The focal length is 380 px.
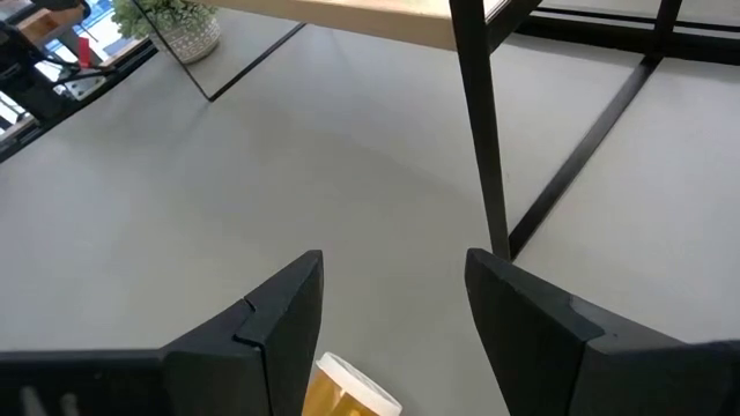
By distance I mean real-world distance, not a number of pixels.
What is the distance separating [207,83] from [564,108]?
1.410ft

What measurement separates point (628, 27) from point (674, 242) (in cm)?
17.9

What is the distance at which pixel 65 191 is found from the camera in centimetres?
45.9

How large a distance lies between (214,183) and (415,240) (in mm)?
217

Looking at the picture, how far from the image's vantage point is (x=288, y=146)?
1.188ft

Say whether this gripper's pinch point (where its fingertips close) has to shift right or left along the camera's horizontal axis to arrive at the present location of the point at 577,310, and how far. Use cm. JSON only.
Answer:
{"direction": "right", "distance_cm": 2.9}

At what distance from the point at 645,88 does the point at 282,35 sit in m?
0.423

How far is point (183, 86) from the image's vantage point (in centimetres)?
52.4

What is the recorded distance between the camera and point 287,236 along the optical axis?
294 millimetres

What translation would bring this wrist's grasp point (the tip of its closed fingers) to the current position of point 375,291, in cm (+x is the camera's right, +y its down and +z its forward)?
(-0.5, 3.6, 13.2)

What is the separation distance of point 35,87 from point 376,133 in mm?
535

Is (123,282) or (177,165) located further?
(177,165)

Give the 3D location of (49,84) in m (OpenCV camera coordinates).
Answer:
(-0.464, -0.176, 0.548)

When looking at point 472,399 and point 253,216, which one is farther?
point 253,216

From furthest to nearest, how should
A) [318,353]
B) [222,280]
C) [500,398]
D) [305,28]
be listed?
[305,28], [222,280], [318,353], [500,398]

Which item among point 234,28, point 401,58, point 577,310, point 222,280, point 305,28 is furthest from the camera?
point 234,28

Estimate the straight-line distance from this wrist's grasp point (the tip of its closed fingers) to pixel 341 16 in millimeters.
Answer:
111

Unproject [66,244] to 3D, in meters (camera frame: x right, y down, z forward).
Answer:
(-0.313, 0.040, 0.391)

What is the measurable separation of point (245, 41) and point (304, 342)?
1.822ft

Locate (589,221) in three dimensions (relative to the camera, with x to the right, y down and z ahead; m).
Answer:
(0.130, 0.009, 0.221)

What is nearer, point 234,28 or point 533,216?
point 533,216

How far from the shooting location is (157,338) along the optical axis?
0.278 m

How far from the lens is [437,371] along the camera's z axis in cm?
20.1

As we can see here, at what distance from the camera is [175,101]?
0.502 m

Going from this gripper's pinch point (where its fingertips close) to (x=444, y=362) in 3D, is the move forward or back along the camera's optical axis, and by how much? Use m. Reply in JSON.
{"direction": "forward", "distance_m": 0.093}

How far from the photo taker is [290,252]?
0.283 m

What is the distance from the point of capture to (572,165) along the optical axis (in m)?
0.246
